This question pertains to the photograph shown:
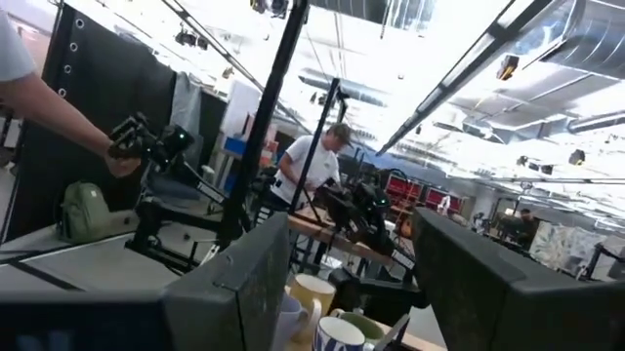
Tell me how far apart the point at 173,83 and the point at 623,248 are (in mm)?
5167

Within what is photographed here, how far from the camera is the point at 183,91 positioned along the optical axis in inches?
155.53

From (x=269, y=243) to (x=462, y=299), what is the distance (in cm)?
4.8

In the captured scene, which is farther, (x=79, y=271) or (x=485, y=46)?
(x=79, y=271)

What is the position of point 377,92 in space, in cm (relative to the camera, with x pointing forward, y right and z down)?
(516.9, 107.7, -135.4)

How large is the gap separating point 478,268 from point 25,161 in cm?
302.4

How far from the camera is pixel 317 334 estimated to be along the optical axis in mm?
517

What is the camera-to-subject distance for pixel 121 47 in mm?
2720

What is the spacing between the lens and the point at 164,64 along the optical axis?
11.021ft

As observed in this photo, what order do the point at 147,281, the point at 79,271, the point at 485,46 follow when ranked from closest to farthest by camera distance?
the point at 485,46 → the point at 79,271 → the point at 147,281

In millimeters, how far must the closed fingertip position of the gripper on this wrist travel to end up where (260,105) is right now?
781

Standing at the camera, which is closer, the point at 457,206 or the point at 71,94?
the point at 71,94

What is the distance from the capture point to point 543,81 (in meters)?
3.68

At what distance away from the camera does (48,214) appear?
255.2cm

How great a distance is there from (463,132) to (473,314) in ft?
18.51

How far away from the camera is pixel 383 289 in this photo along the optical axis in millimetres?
808

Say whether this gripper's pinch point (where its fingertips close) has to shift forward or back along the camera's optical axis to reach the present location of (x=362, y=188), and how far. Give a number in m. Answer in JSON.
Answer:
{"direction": "forward", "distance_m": 0.658}

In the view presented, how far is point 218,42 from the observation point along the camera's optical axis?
4.73 metres

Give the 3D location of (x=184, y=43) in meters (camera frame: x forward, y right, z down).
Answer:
(4.651, -1.889, -1.948)

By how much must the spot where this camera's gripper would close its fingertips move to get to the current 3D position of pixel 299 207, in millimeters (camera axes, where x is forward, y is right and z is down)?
(2269, -103, 225)

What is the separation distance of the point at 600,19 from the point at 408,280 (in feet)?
8.32

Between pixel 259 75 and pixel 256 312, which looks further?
pixel 259 75

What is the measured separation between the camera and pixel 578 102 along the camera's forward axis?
12.816 feet

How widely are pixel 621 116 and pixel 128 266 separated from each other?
17.520ft

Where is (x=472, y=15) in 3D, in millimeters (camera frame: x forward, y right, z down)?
(2539, 1303, -1297)

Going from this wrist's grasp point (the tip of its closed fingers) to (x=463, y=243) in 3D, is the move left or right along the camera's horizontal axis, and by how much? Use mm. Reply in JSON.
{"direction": "right", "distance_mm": 26}

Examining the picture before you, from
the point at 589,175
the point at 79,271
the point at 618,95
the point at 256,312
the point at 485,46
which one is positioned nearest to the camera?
the point at 256,312
